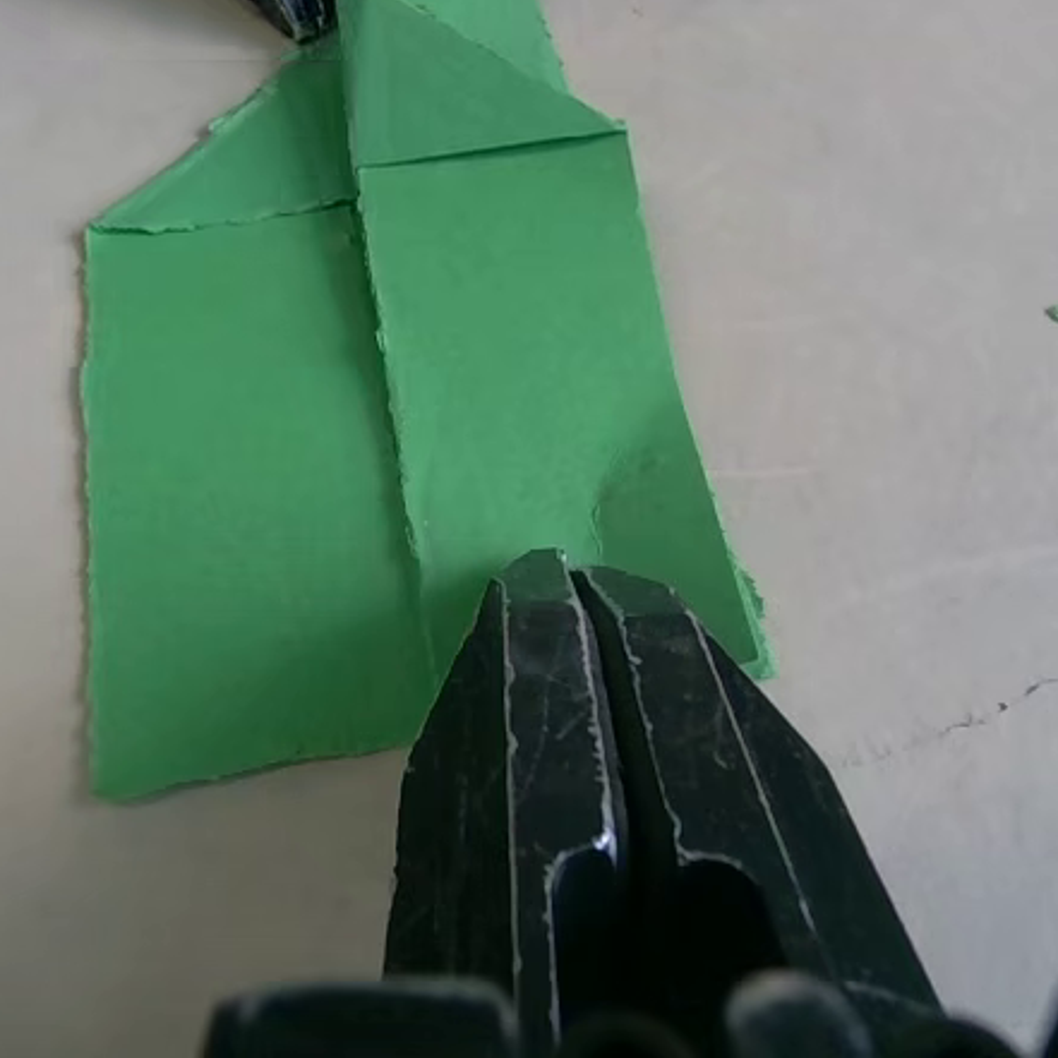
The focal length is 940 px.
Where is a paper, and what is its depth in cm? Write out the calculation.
Pixel: (337, 428)
Edge pixels: (85, 399), (653, 278)
Apparent size = √((653 − 85)² + (399 − 278)²) = 581 px
Real size ≈ 7.3 cm
Distance = focal length × real size ÷ apparent size = 940 × 7.3 ÷ 581 = 11.8 cm
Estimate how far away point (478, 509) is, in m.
0.11
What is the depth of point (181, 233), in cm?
12.6
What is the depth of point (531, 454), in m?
0.11
